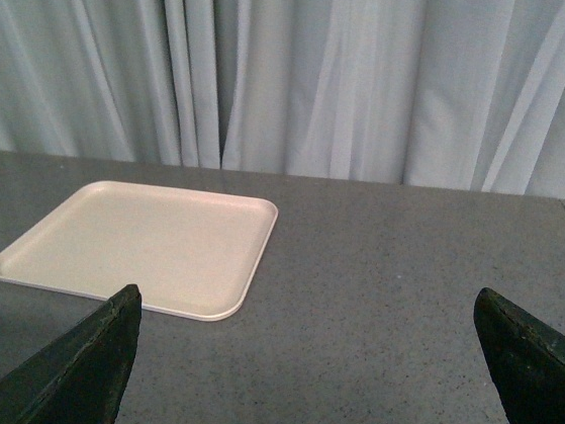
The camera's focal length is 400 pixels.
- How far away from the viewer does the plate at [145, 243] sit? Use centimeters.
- 51.3cm
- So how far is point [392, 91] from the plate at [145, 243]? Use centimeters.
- 40.6cm
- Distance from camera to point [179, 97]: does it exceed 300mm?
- yes
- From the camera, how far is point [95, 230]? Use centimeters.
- 53.9cm
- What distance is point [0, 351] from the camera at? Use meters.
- 0.375m
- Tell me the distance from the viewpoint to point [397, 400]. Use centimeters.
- 33.5cm
